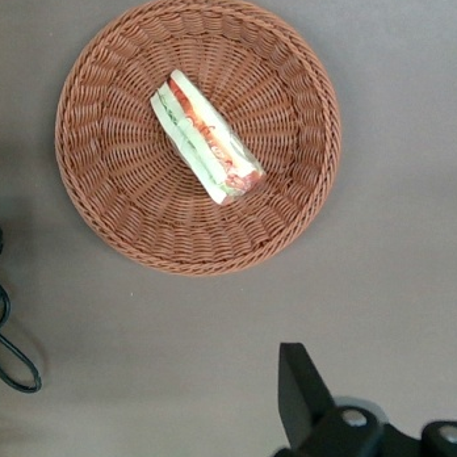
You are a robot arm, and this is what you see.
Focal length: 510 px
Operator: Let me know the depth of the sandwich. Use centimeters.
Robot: About 47.9cm.
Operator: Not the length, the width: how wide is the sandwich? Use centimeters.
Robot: About 5.1cm.
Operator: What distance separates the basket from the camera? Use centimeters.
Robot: About 55.4cm.
